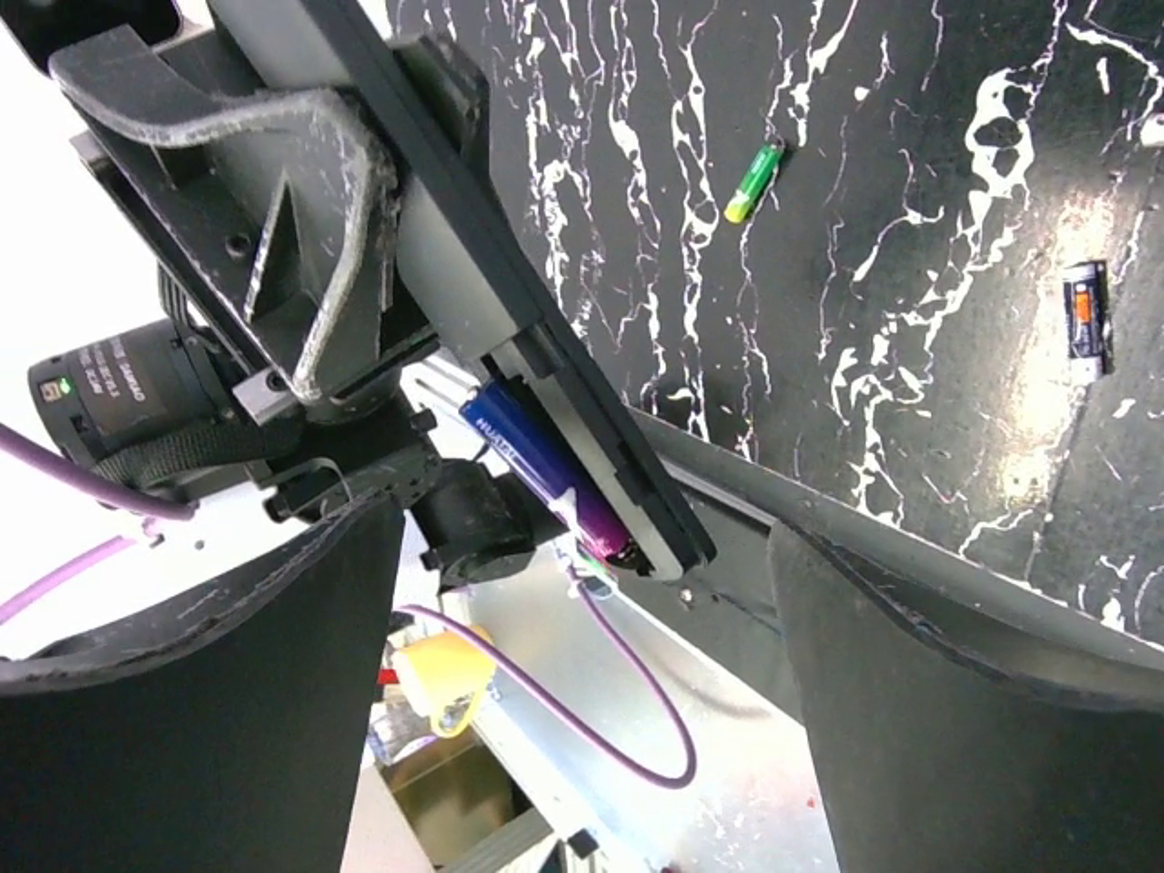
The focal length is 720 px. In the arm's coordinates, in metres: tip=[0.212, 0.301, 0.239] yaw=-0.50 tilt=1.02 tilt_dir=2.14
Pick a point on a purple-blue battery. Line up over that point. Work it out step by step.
Purple-blue battery: pixel (535, 453)
Spot straight below the gripper: (1066, 347)
Offset right in the picture ~ -0.005 m
Offset up in the picture ~ 0.019 m (measured in the arm's xy plane; from this camera angle, the point appears below the landing spot)
Picture right, in the arm's axes = (cos(yaw), sin(yaw)) = (cos(-0.50), sin(-0.50)) = (0.878, -0.479)
Picture up, in the arm's axes = (-sin(yaw), cos(yaw)) = (0.479, 0.878)
Move = offset right * picture right + offset up * picture up = -0.005 * (0.878, -0.479) + 0.019 * (0.479, 0.878) = (0.005, 0.019) m
Target = tip + move = (0.212, 0.301) + (0.005, 0.019) = (0.217, 0.320) m
Distance to move = sqrt(0.005**2 + 0.019**2) = 0.01965 m
Already lined up (within 0.02 m)? 0.01965 < 0.02, so yes
